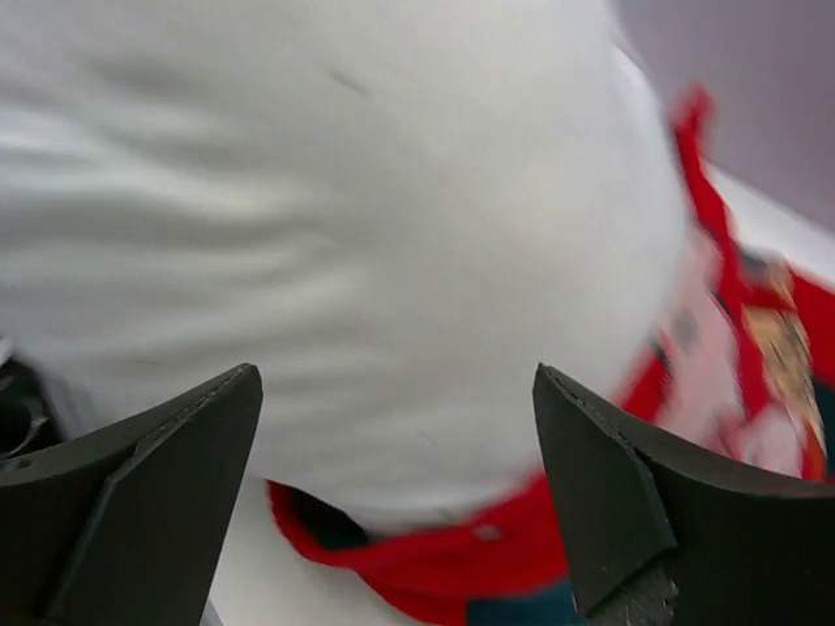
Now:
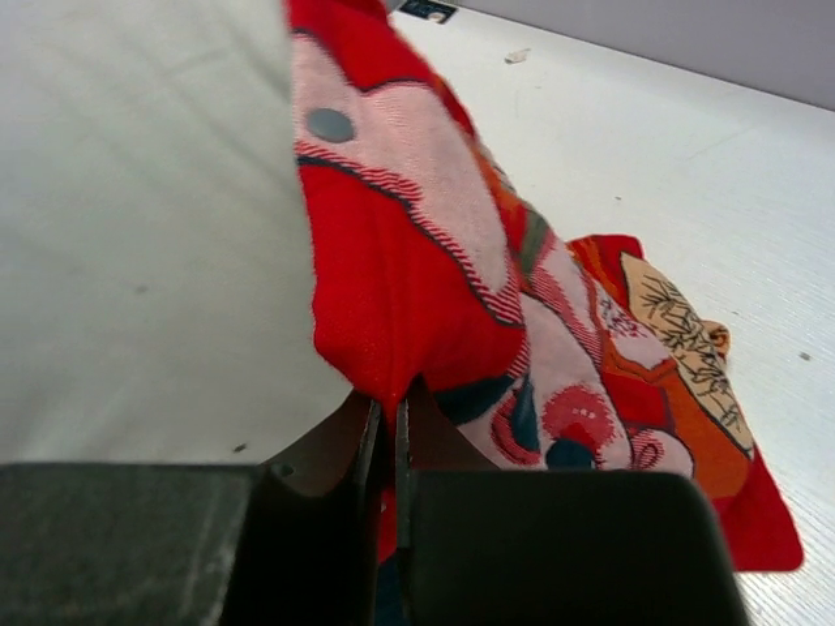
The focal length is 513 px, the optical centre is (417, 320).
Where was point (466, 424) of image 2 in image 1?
moved
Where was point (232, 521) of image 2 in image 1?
on the gripper
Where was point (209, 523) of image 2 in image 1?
on the gripper
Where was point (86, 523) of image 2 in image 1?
on the gripper
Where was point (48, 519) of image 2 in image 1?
on the gripper
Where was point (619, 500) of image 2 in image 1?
on the gripper
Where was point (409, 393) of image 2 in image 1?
on the gripper
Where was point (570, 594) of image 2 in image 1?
on the gripper
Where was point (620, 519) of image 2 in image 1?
on the gripper
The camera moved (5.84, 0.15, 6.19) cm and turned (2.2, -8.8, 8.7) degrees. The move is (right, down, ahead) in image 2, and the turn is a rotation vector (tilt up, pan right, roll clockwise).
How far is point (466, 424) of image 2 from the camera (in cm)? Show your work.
Same point in image 1: it moved, so can't triangulate
Depth ≈ 14.8 cm
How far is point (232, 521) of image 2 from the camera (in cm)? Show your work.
Same point in image 1: it moves with the camera, so can't triangulate
Depth ≈ 3.2 cm
